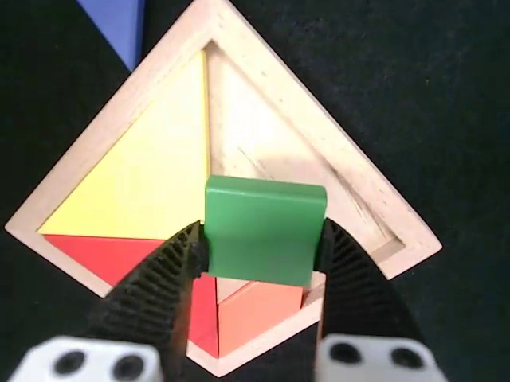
Query: how wide is the green square, more than 1 centimetre?
Result: Yes
Query: How far does the camera sit from the red triangle at [120, 255]? A rough figure will do.
Result: 15 centimetres
Query: between the yellow triangle at [152, 183] and the purple-blue triangle at [115, 24] which is further from camera
Result: The yellow triangle
